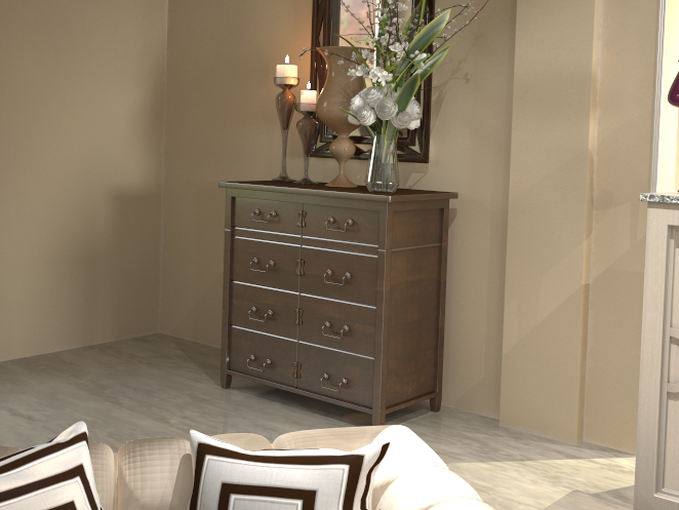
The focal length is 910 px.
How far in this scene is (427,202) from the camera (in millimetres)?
3214

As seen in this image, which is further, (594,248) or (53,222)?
(53,222)

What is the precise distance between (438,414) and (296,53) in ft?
5.23

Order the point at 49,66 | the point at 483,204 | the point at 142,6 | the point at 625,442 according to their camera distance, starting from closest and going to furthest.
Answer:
1. the point at 625,442
2. the point at 483,204
3. the point at 49,66
4. the point at 142,6

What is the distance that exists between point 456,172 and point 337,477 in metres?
2.30

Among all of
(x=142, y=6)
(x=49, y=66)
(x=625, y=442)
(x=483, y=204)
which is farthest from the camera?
(x=142, y=6)

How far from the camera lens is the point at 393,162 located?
313 centimetres

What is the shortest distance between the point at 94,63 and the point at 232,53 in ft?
2.05

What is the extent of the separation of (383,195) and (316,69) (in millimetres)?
945

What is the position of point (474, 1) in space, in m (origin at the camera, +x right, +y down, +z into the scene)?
(0.49, -0.93, 3.27)

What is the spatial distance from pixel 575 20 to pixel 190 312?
7.57ft

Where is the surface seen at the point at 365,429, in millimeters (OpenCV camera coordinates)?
(40, 265, 1419)

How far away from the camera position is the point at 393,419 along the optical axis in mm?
3309

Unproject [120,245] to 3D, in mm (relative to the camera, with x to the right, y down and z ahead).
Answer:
(-1035, -44, 4282)

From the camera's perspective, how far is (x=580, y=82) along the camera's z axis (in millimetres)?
2981

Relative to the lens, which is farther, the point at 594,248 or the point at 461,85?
the point at 461,85

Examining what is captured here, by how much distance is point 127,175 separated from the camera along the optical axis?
14.0 ft

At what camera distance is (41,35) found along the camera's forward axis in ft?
12.5

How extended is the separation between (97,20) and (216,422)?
1957mm

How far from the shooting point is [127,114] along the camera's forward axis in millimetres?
4220

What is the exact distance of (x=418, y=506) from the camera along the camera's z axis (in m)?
1.20

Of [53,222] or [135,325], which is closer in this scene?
[53,222]

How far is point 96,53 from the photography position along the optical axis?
4043 millimetres
